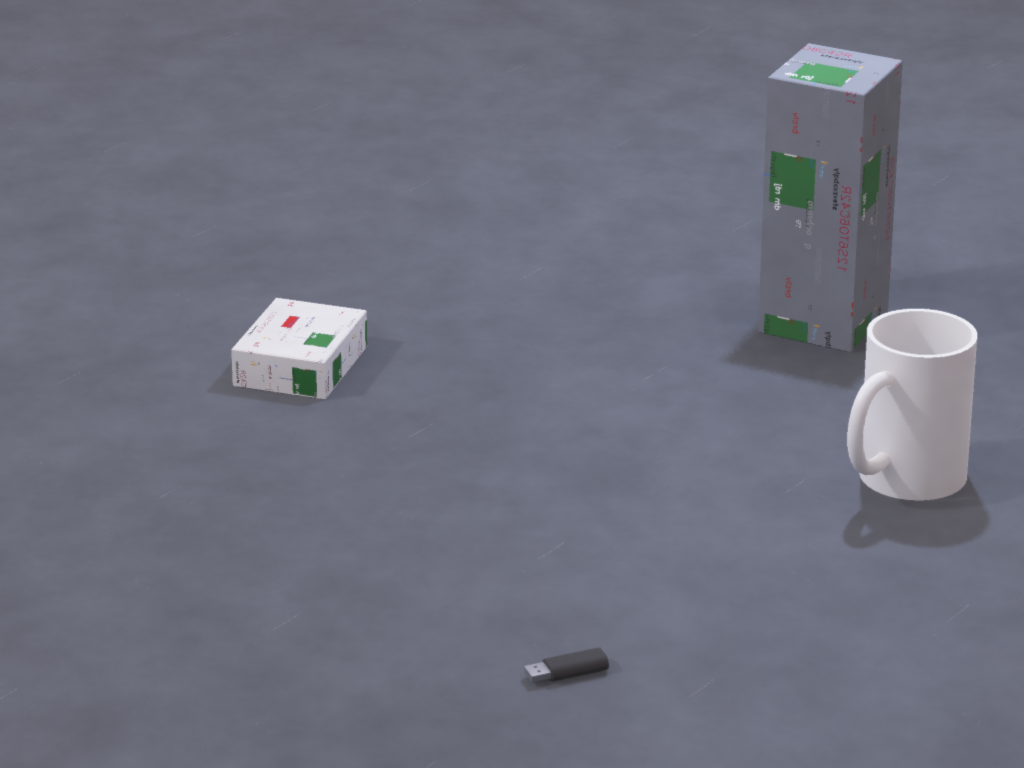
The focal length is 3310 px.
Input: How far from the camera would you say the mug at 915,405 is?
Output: about 207 cm
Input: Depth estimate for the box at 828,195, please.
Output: about 225 cm
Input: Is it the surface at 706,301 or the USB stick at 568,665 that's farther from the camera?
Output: the surface at 706,301
